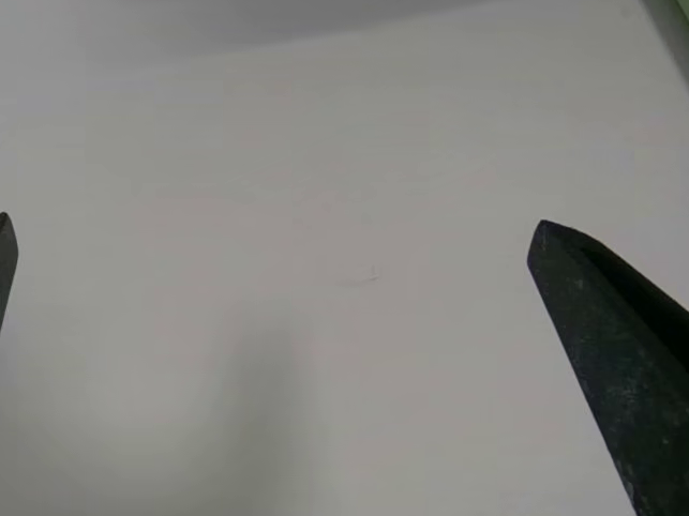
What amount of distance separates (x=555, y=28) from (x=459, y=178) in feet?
0.286

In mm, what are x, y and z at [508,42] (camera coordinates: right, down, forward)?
(68, -92, 311)

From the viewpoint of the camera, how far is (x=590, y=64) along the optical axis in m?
0.304

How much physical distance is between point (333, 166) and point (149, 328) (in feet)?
0.321

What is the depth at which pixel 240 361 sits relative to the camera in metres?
0.245

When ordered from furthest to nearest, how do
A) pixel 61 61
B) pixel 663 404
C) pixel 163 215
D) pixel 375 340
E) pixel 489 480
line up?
pixel 61 61 > pixel 163 215 > pixel 375 340 > pixel 489 480 > pixel 663 404

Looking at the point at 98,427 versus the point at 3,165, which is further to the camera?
the point at 3,165

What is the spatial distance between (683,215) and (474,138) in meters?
0.077

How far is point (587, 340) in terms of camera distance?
11.1 cm

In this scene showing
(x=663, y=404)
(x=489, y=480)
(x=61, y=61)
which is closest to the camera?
(x=663, y=404)

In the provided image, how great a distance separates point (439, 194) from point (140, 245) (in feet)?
0.387

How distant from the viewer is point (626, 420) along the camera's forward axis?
10.2 cm

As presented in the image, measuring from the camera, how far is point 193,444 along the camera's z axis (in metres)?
0.231

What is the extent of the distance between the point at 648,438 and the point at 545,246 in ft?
0.125

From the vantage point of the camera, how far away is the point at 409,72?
11.97 inches

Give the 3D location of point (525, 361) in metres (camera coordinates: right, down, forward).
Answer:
(0.059, 0.035, 0.246)

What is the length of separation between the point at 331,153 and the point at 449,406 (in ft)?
0.361

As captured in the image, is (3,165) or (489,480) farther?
(3,165)

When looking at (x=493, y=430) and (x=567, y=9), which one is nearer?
(x=493, y=430)

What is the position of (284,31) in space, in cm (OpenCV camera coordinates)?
(-2.8, -10.4, 31.7)

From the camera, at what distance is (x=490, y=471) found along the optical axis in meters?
0.229

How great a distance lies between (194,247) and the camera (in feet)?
0.874

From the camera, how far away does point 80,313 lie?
0.253m
